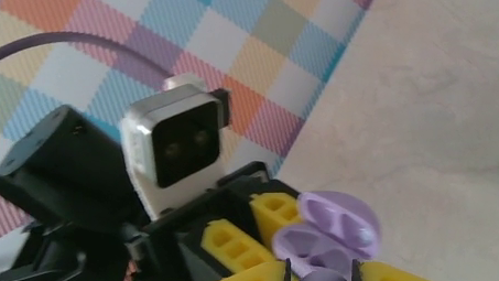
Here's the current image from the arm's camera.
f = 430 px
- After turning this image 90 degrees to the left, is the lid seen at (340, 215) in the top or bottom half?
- top
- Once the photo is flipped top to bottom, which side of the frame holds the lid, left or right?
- right
